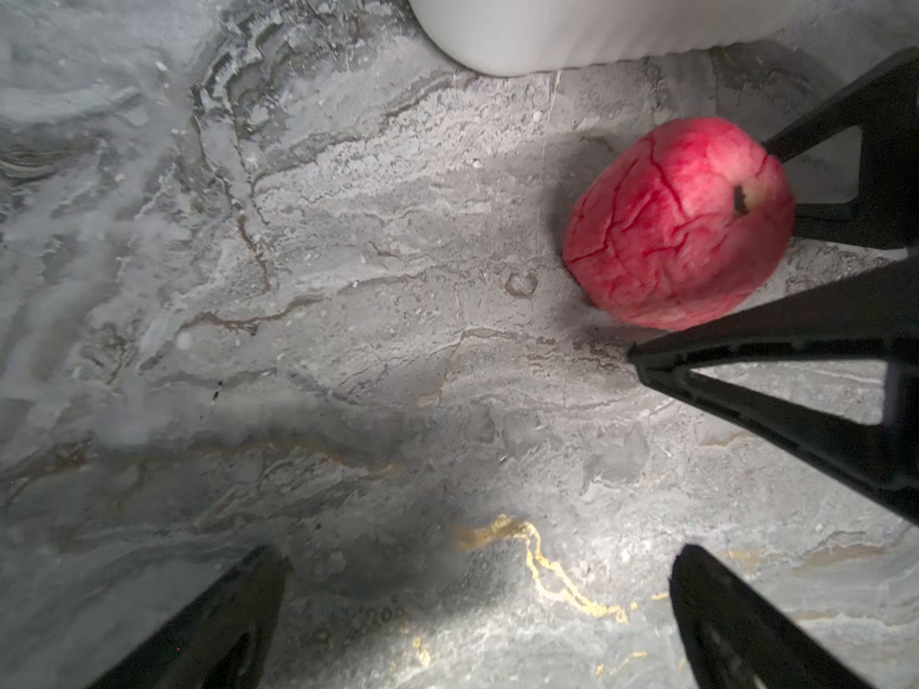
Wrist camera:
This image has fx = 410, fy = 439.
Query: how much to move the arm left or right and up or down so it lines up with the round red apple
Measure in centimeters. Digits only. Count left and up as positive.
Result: (-6.2, +6.2)
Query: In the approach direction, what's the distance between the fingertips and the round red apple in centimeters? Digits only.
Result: 6.6
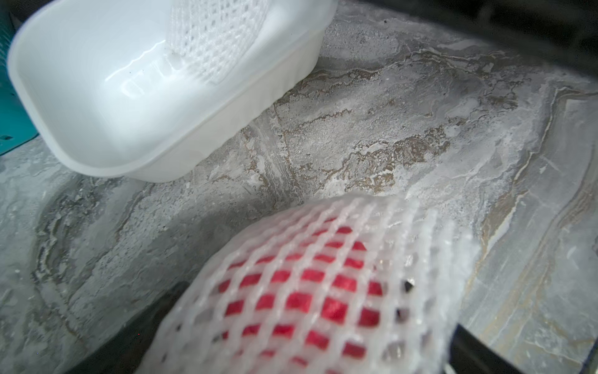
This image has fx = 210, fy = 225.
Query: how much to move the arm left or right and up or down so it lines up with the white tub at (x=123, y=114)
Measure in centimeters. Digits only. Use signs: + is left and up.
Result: (+17.2, +4.5)
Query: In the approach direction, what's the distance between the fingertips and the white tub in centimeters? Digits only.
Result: 15.2
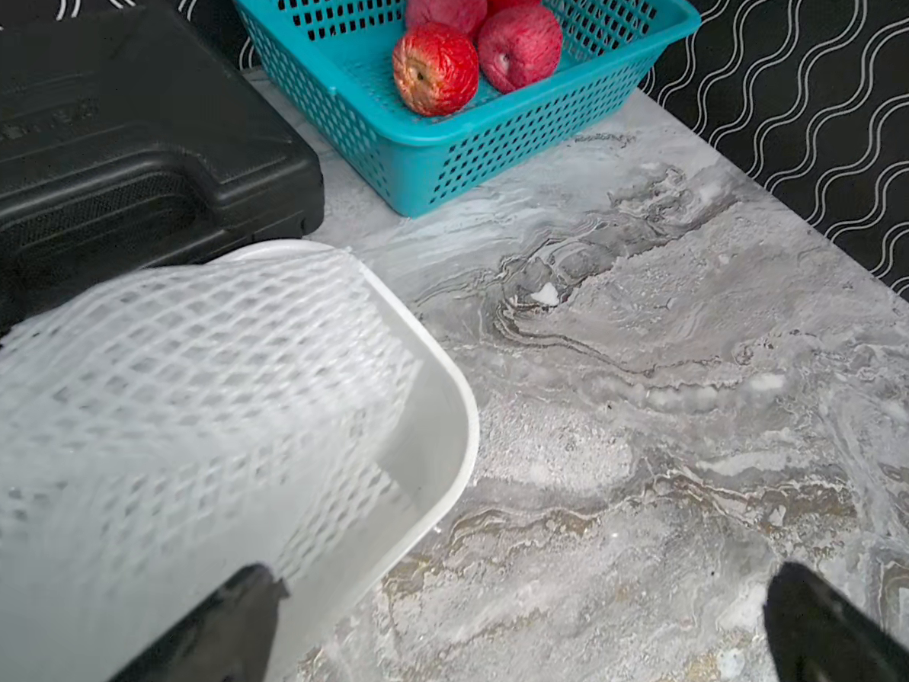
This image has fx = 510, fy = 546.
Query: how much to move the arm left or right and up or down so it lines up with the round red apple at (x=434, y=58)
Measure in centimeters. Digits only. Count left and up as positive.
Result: (+7.4, +7.1)
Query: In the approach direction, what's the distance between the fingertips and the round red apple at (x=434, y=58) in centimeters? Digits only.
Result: 38.9
